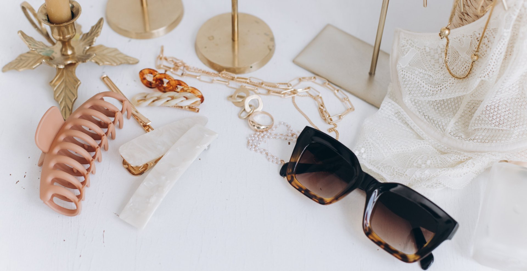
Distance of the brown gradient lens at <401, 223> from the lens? Approximately 18.6 in
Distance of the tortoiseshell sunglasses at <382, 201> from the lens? Approximately 18.7 in
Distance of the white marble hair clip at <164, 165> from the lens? Approximately 19.5 in
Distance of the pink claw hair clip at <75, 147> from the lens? Approximately 18.8 in
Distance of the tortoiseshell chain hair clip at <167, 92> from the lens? Approximately 21.7 in
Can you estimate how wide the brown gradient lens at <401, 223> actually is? Approximately 2.0 in
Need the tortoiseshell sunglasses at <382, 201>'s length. Approximately 5.4 in
